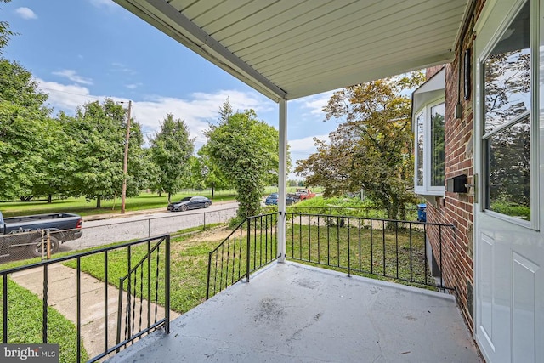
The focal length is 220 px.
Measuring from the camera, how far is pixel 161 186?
8.80 m

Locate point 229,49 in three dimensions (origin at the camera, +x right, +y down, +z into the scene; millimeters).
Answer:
(-378, -1183, 1980)

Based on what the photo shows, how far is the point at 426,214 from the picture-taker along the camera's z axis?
445 cm

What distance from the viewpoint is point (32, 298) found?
3258 millimetres

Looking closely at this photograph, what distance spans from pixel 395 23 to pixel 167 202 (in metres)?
9.69

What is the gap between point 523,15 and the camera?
88 cm

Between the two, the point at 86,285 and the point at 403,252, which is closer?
the point at 86,285

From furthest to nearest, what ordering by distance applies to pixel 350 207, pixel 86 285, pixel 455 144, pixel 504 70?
1. pixel 350 207
2. pixel 86 285
3. pixel 455 144
4. pixel 504 70

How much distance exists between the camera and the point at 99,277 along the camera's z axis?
4086 mm

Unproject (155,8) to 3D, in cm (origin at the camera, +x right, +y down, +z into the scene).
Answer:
(-73, -108, 138)

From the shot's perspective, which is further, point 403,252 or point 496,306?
point 403,252

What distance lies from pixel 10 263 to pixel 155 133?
6.10 metres

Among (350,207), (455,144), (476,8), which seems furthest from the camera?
(350,207)

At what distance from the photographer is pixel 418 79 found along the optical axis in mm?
5785

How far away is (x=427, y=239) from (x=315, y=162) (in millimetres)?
3275

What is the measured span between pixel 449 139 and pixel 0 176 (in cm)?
756

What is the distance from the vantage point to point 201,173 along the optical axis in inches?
371

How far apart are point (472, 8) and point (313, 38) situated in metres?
1.05

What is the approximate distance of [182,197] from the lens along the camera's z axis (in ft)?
32.0

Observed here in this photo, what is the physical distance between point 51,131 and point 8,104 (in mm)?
1221

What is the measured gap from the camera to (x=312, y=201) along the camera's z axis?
8781 mm

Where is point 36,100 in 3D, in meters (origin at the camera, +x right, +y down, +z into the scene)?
(-5.57, -1.91, 5.22)

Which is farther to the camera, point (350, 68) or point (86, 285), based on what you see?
point (86, 285)
